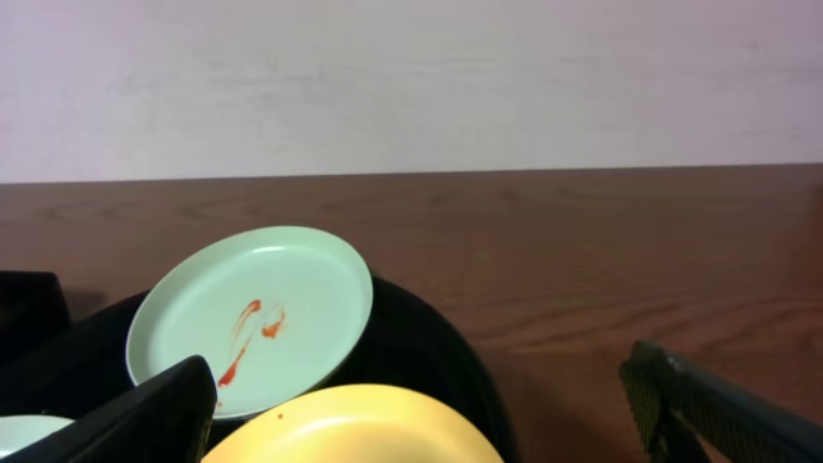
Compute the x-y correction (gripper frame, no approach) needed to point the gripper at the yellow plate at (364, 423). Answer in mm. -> 27 mm left, 143 mm down
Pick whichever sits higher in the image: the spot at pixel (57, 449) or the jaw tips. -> the jaw tips
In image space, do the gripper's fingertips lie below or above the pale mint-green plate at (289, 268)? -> below
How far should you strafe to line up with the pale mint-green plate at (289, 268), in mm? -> 106 mm left
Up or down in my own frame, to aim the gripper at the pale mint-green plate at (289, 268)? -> down
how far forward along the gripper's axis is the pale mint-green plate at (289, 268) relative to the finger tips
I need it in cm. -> 25.0 cm
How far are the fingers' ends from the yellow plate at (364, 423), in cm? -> 18.2 cm
